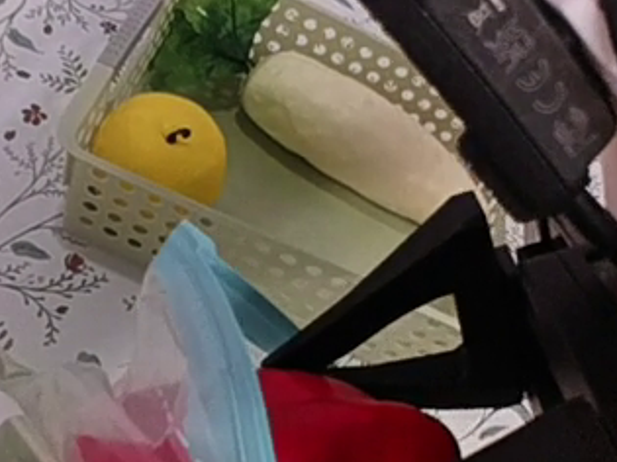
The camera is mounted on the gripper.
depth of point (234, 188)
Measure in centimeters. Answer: 43.5cm
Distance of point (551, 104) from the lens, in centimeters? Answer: 10.0cm
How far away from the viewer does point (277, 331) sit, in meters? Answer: 0.196m
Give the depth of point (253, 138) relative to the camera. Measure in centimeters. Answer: 46.5cm
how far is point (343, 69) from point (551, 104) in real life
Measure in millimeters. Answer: 391mm
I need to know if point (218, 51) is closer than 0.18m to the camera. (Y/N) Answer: N
